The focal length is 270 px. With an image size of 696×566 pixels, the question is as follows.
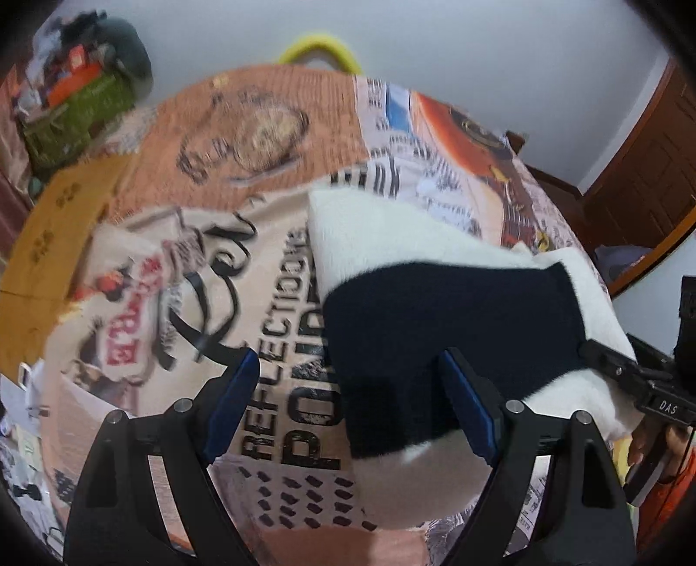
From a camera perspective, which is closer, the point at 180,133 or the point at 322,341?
the point at 322,341

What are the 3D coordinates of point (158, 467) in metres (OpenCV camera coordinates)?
(-0.148, 0.145, 0.128)

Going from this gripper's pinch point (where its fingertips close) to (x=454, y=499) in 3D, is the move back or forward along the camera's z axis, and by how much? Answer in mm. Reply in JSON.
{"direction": "back", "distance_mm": 36}

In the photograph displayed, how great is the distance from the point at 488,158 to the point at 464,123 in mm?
107

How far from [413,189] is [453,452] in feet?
0.89

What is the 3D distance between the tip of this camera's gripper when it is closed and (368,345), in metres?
0.01

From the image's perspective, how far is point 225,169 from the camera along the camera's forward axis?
35.4 centimetres

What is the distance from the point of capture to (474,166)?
415 mm

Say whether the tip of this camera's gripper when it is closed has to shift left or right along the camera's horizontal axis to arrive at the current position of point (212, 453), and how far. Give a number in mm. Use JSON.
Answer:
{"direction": "left", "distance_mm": 39}

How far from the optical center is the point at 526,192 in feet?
1.27

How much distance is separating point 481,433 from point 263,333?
170mm

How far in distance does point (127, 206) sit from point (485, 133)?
0.69 meters

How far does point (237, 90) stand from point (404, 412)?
0.54 metres

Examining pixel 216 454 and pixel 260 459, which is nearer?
pixel 216 454

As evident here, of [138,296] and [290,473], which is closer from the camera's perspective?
[290,473]

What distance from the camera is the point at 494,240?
10.45 inches

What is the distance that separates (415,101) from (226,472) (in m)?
0.64

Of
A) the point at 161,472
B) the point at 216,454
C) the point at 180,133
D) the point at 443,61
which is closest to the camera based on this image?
the point at 216,454

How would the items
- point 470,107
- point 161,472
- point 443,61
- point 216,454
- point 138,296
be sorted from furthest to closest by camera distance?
point 470,107, point 443,61, point 138,296, point 161,472, point 216,454

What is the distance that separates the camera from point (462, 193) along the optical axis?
291 mm

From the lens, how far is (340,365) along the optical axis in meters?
0.14

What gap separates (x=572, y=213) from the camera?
4.640 ft

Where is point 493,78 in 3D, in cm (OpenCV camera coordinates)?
(75.5, -106.4, 93.8)

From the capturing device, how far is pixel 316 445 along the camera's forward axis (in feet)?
0.50

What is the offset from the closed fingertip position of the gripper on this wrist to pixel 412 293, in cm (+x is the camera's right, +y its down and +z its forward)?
(3.8, -2.8, 2.3)

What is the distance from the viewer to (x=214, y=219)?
321mm

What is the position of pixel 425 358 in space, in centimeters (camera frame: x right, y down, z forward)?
(4.0, 4.0, 13.1)
